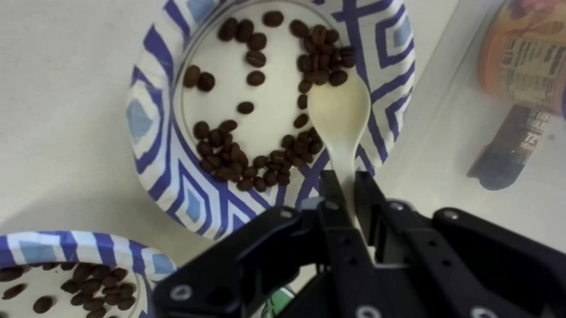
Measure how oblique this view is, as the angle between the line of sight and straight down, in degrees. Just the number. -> 41
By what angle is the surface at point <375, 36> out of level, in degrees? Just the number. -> 55
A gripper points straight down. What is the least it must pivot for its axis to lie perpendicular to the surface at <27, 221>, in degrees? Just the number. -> 0
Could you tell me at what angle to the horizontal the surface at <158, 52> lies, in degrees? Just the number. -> 12
